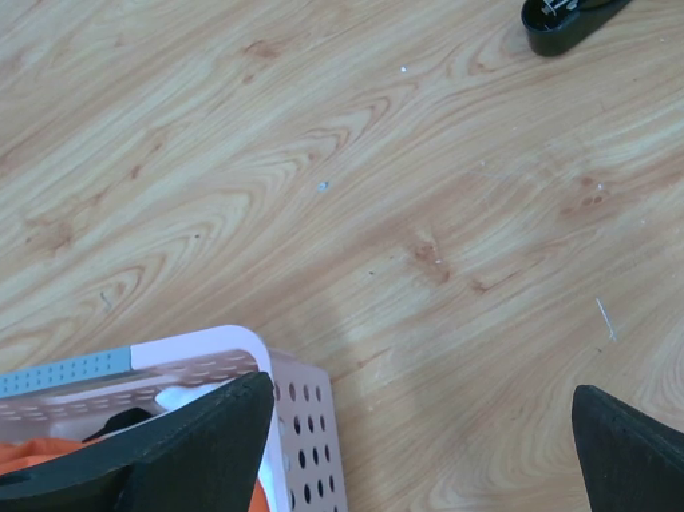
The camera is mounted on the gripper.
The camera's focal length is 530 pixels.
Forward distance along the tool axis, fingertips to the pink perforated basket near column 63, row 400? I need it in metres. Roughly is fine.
0.05 m.

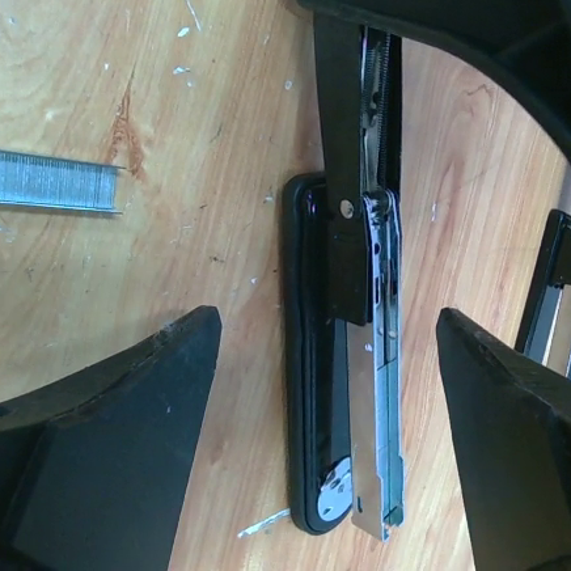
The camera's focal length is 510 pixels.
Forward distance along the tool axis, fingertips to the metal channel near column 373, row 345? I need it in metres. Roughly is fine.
0.01 m.

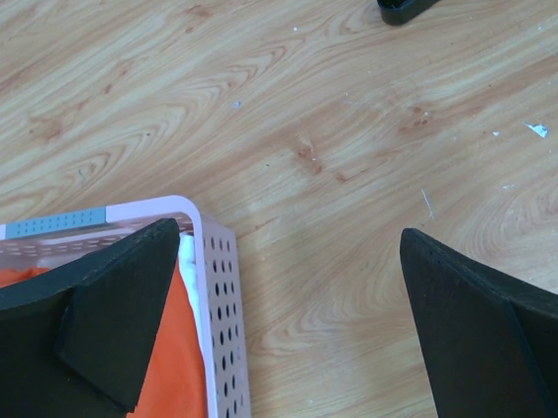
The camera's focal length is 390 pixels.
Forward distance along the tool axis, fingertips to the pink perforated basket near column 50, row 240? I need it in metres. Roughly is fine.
0.06 m.

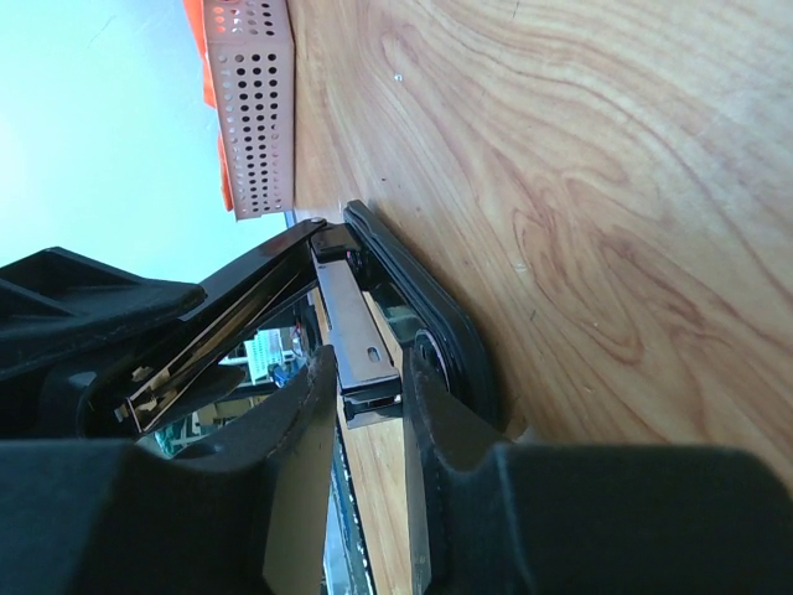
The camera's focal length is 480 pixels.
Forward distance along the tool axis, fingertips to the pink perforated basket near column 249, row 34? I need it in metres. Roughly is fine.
0.42 m.

